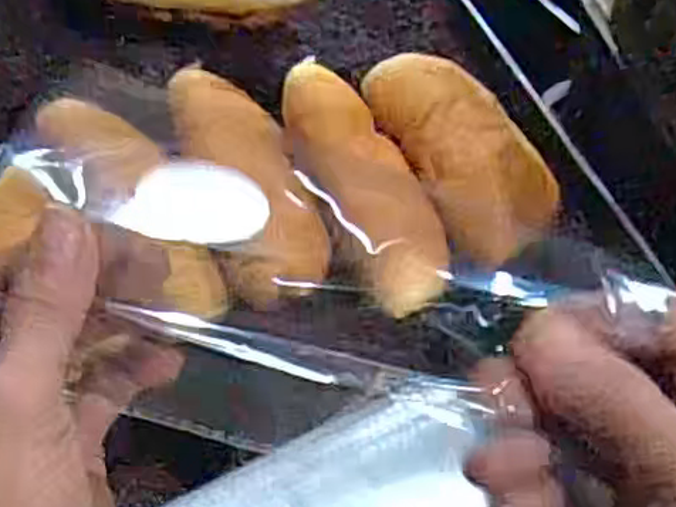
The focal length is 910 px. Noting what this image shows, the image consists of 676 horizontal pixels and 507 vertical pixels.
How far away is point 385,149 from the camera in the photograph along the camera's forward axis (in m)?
0.518

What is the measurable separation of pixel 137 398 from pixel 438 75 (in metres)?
0.253

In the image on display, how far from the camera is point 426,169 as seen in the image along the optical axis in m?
0.516

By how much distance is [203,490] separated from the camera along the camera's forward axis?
0.418m

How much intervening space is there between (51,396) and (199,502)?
19.7cm

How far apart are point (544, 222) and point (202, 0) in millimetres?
227

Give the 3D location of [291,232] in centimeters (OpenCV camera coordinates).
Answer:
(-2.6, -1.1, 49.7)

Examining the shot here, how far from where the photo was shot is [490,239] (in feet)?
1.640

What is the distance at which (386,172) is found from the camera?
0.515 m

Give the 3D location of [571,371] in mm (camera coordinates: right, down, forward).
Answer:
(63, 32, 247)

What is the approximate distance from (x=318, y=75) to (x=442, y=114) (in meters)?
0.072

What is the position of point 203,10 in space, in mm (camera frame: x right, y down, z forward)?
(-75, -134, 514)

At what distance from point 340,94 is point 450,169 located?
7.4 cm

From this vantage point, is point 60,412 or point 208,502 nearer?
point 60,412

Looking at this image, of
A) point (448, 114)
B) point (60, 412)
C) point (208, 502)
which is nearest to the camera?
point (60, 412)

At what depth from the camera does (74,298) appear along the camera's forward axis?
0.805 feet

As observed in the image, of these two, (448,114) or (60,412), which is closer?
(60,412)

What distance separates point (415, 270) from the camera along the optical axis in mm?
496

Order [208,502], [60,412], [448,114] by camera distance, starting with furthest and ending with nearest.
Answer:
[448,114], [208,502], [60,412]

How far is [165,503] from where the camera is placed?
41.3 cm

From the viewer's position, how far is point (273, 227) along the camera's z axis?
49.6 cm
